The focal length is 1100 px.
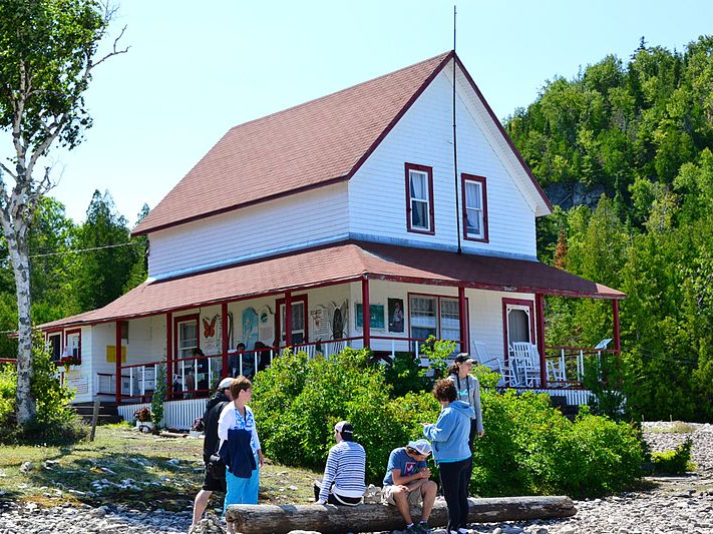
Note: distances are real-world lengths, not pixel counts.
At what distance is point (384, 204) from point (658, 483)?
1044 centimetres

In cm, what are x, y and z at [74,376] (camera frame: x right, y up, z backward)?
(-812, -315, -3166)

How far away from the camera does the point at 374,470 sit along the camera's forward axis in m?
17.8

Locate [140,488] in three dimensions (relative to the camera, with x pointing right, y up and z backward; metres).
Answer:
(-3.01, -3.09, -15.34)

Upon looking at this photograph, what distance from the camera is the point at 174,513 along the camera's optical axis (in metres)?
14.4

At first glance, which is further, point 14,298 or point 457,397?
point 14,298

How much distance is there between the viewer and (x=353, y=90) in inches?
1277

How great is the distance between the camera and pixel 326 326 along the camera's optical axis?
27025mm

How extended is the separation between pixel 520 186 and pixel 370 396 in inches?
554

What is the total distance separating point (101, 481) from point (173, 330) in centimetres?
1561

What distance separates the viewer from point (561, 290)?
26.9 metres

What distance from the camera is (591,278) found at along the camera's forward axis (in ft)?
173

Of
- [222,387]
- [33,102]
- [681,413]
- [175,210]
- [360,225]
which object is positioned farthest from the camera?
[681,413]

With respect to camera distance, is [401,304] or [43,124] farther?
[401,304]

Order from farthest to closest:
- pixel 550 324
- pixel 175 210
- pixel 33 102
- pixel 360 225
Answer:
pixel 550 324
pixel 175 210
pixel 360 225
pixel 33 102

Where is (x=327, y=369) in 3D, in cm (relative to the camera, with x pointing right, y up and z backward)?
(-53, -187, -2012)

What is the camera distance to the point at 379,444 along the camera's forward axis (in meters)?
18.0

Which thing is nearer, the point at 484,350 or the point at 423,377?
the point at 423,377

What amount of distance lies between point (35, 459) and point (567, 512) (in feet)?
26.2

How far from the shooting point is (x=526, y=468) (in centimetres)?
1787

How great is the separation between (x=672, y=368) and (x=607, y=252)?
9716 mm

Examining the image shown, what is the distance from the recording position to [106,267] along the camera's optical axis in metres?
62.7

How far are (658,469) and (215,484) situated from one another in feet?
41.9
